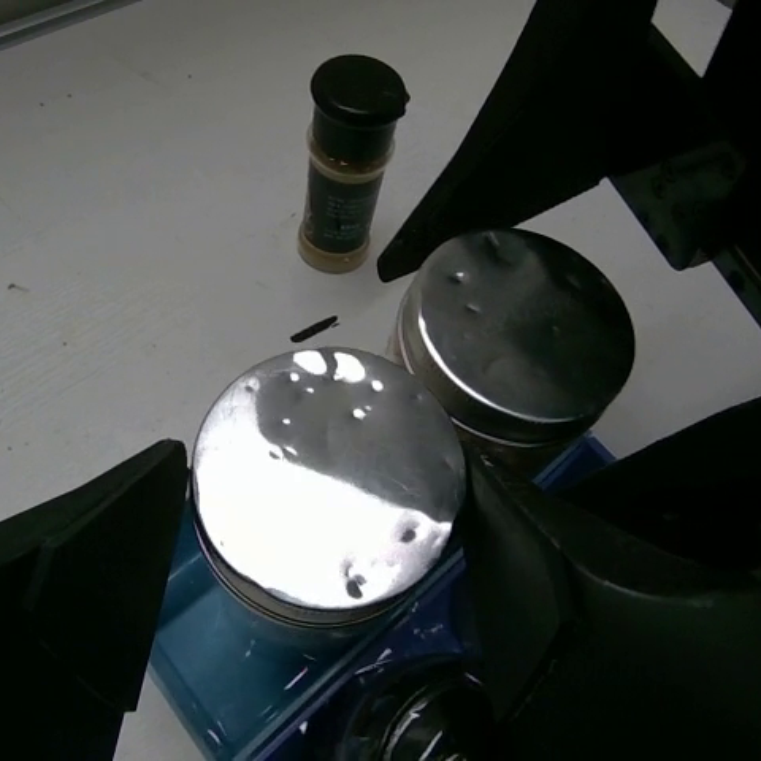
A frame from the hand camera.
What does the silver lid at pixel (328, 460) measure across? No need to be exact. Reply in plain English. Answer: The silver lid at pixel (328, 460) is approximately 54 millimetres in width.
